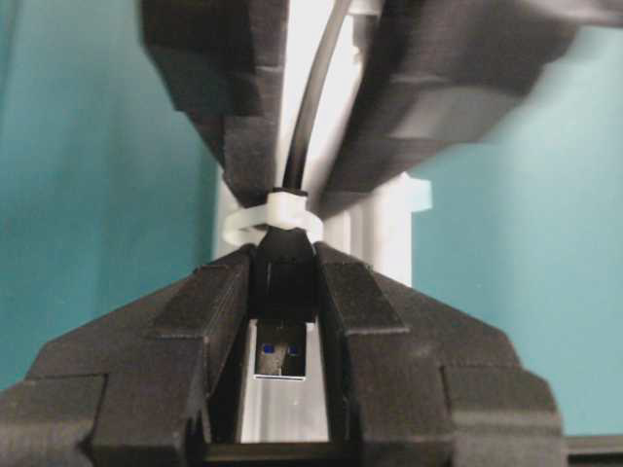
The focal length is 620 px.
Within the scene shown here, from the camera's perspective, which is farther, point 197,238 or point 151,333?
point 197,238

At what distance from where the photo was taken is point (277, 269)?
5.62 inches

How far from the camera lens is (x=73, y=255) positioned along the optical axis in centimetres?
21.5

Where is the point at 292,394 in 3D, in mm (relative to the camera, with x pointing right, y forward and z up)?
(-2, 183, -49)

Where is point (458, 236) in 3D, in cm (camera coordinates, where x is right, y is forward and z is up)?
(5.5, 21.6, -0.3)

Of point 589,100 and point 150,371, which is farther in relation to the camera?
point 589,100

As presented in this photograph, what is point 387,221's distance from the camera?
196 millimetres

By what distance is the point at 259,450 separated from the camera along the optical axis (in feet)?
0.233

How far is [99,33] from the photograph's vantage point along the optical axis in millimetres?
237

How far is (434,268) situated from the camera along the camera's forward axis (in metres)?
0.214

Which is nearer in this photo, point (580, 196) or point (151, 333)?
point (151, 333)

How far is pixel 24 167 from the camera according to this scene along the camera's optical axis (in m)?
0.225

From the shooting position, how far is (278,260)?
0.471ft

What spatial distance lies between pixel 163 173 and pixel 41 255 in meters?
0.051

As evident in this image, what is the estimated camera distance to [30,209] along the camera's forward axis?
0.220 metres

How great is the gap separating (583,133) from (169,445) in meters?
0.208

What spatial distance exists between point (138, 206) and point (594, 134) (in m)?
0.167

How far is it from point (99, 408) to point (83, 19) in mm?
208

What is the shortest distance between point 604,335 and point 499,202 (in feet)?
0.185

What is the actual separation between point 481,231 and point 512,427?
0.522ft

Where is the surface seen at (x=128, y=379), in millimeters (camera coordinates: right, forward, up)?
(-20, 73, -18)
